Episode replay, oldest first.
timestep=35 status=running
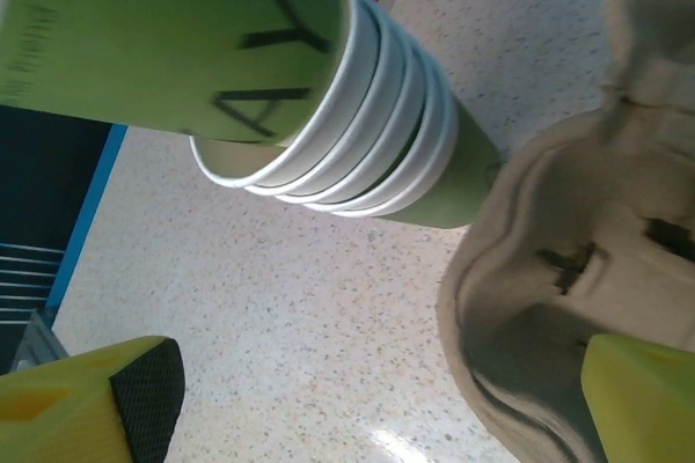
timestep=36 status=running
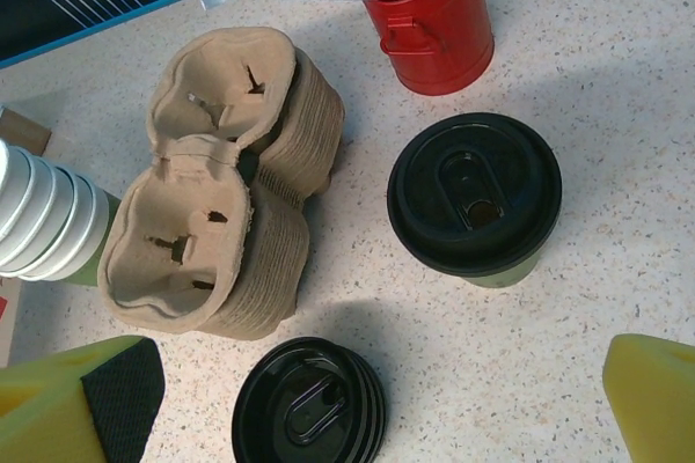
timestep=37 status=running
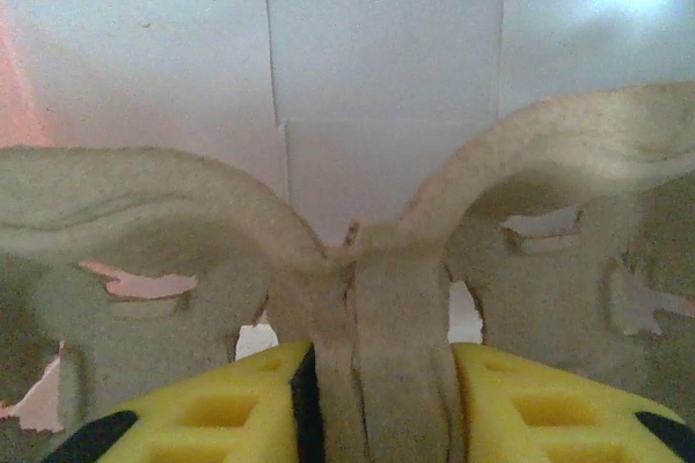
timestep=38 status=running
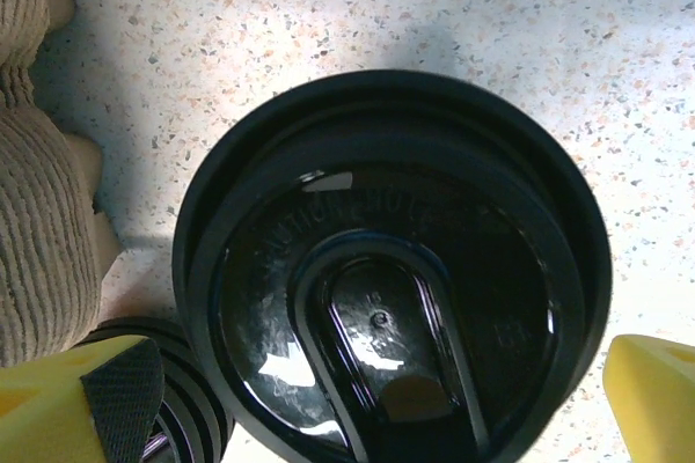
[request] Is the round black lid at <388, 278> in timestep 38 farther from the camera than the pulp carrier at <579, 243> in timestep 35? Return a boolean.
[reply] false
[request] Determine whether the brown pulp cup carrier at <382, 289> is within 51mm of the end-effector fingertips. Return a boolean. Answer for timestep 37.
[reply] true
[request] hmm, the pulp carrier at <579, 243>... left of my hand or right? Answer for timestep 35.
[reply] right
